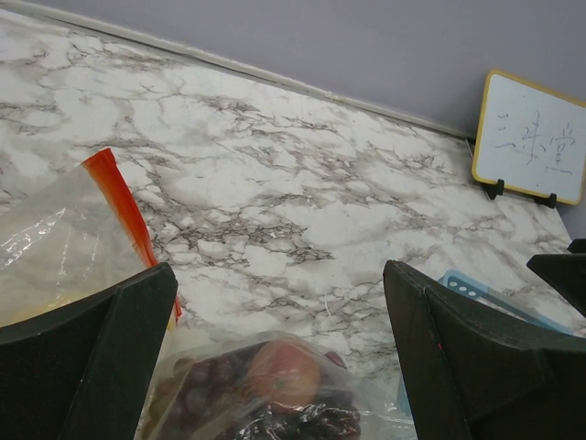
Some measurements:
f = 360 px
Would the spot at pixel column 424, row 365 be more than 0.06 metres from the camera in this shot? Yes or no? Yes
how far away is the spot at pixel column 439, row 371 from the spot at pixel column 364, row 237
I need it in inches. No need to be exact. Approx. 17 inches
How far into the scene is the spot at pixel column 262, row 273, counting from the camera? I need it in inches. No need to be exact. Approx. 18 inches
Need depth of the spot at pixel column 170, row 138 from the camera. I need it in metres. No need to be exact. Approx. 0.50 metres
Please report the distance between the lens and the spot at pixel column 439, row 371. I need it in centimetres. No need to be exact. Approx. 9 centimetres
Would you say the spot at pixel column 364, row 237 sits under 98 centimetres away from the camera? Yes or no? Yes
